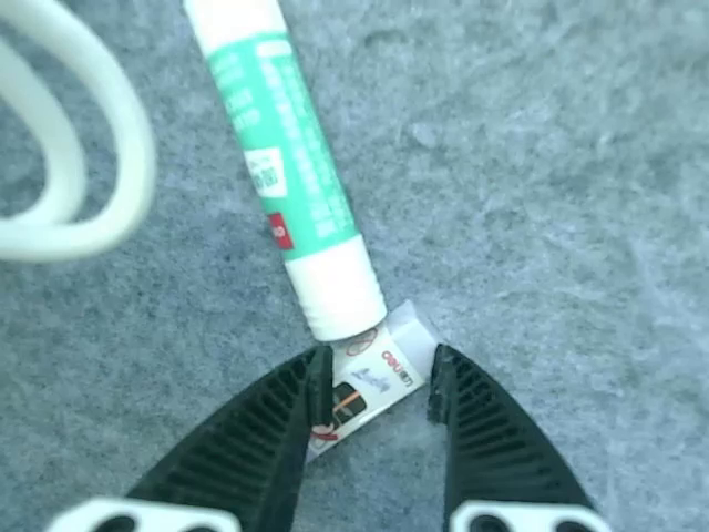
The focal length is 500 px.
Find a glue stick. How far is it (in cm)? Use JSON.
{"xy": [242, 33], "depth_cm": 10.3}
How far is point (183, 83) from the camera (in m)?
0.13
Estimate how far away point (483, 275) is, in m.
0.13
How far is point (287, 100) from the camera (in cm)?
10.7
